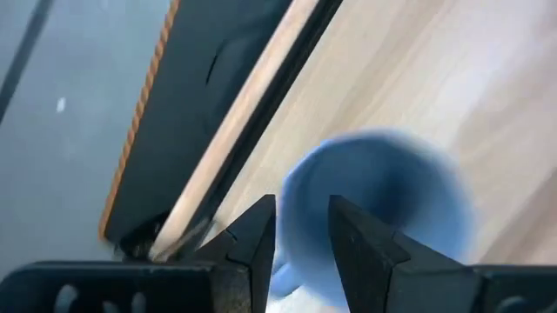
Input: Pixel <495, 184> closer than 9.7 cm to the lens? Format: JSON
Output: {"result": false}
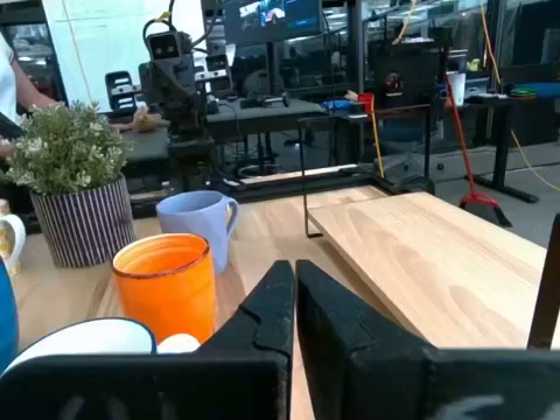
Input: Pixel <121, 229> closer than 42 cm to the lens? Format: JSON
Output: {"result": false}
